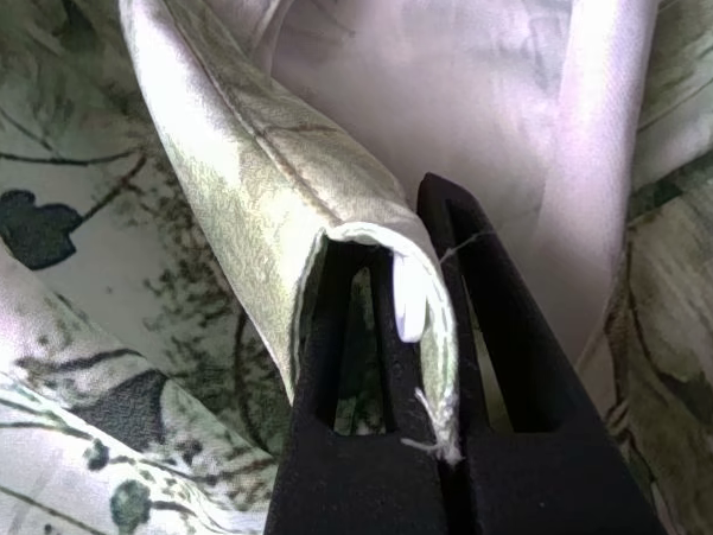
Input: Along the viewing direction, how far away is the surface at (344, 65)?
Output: 0.177 metres
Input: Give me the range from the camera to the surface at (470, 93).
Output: 0.180 metres
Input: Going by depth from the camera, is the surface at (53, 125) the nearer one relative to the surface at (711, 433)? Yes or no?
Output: yes
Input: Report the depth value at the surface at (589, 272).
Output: 0.144 metres
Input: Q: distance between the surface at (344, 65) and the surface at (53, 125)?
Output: 0.070 metres
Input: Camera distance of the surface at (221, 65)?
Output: 0.139 metres
